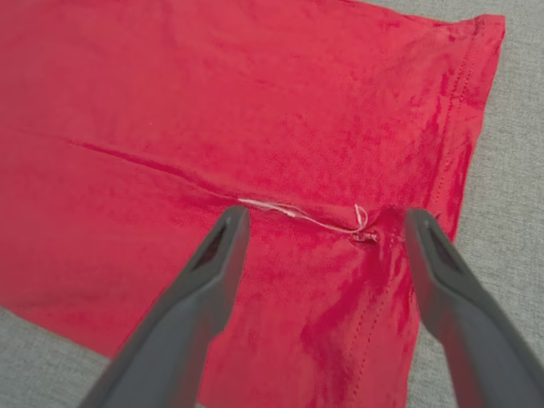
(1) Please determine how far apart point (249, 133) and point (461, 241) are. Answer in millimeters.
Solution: 114
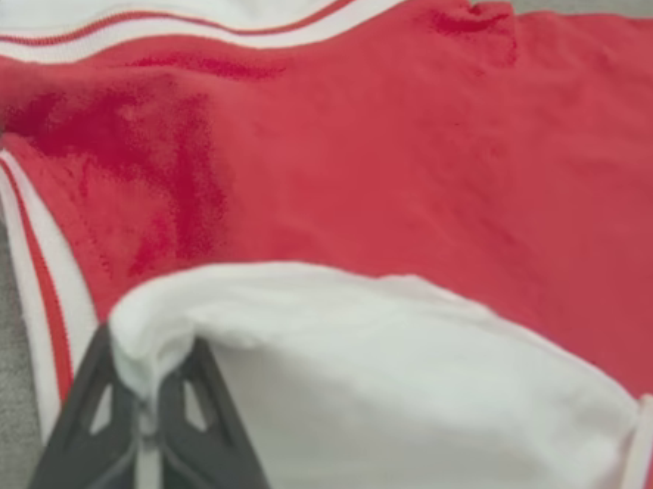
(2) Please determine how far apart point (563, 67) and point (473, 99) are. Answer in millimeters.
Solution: 46
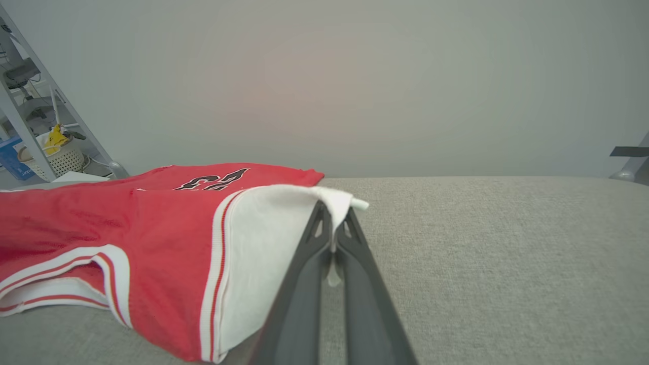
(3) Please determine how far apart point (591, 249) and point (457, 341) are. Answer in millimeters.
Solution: 148
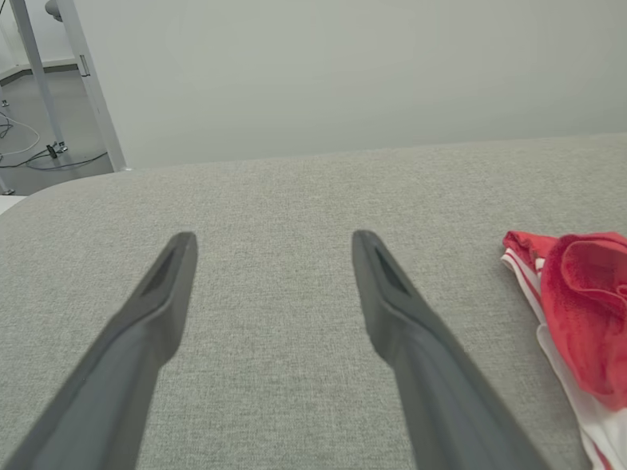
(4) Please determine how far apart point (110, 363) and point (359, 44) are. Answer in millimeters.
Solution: 628
